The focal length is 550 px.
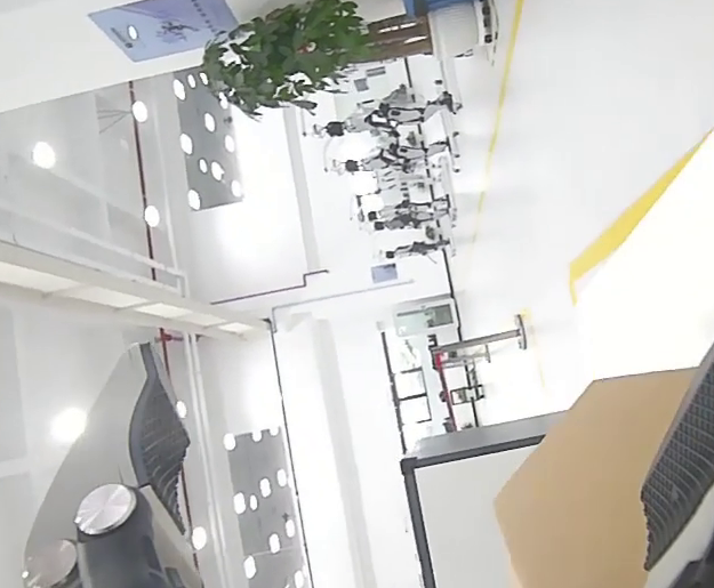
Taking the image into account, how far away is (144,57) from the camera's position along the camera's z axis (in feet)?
10.707

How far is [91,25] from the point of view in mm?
3004

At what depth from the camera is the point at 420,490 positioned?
950 millimetres

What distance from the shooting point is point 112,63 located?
328.4cm

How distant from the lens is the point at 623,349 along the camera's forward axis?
0.623 metres
